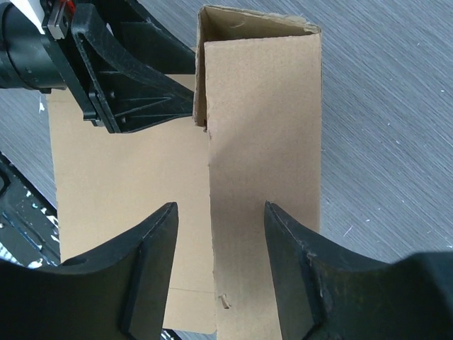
What's the fingertip-to-target distance if the target is the paper box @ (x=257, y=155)?
=> 3.4 cm
